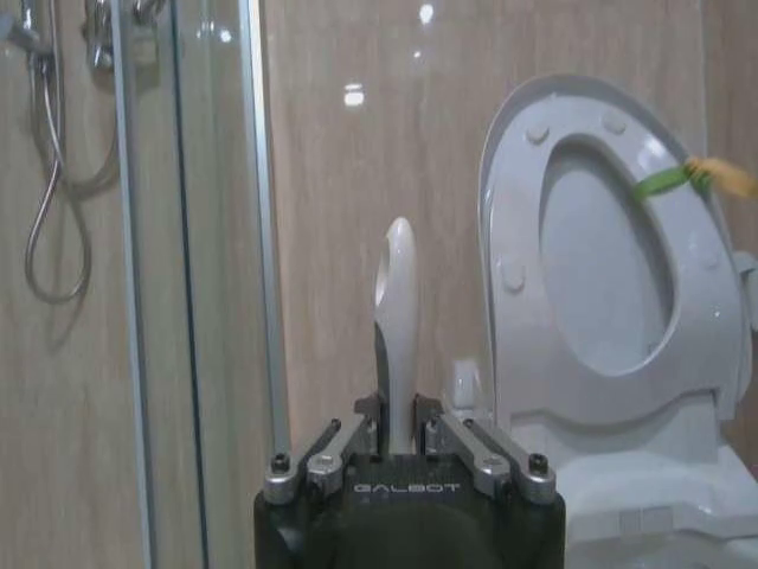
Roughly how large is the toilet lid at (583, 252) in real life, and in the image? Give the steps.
Real size ≈ 37.4 cm
Edges: (483, 262), (725, 239)
Size in the image = √((725 − 483)² + (262 − 239)²) = 243 px
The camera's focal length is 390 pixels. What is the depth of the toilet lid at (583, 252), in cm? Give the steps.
Depth = focal length × real size ÷ size in the image = 390 × 37.4 ÷ 243 = 60.0 cm
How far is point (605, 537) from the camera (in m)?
0.572
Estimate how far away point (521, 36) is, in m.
0.959
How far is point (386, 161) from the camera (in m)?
0.938
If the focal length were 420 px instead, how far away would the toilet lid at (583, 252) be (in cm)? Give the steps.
Depth = focal length × real size ÷ size in the image = 420 × 37.4 ÷ 243 = 64.6 cm
